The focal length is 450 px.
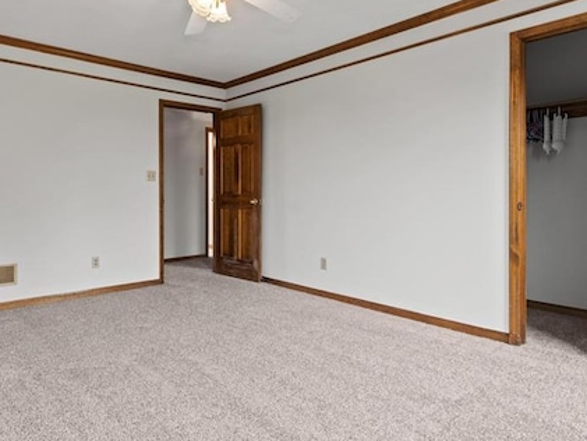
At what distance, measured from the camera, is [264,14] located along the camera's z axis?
10.9 feet

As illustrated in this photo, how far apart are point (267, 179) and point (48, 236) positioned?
2.35m

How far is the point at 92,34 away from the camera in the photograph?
361 cm

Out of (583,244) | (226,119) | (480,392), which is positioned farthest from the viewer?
(226,119)

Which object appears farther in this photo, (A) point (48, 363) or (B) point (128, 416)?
(A) point (48, 363)

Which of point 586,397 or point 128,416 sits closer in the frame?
point 128,416

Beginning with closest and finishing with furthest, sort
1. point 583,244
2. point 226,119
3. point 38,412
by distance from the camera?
point 38,412, point 583,244, point 226,119

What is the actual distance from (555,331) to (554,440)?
178 centimetres

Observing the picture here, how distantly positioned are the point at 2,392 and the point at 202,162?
16.9ft

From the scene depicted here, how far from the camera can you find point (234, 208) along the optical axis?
533 centimetres

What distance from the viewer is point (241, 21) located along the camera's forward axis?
11.3 ft

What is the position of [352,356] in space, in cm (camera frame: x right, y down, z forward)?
(35, 85, 291)

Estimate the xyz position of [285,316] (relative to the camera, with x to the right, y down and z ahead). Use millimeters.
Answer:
(-83, 790, 3778)

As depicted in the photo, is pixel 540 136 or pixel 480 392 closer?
pixel 480 392

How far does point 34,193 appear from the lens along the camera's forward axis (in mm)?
3925

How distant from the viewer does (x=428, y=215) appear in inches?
145

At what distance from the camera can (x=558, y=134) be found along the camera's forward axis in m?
3.99

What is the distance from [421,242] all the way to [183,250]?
4130 millimetres

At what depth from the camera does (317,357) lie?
2.86 metres

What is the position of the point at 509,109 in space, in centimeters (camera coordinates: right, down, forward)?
(146, -76, 318)

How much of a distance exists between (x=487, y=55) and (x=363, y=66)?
1.10m

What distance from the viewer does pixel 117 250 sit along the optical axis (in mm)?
4564

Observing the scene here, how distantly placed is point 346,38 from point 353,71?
1.00 ft
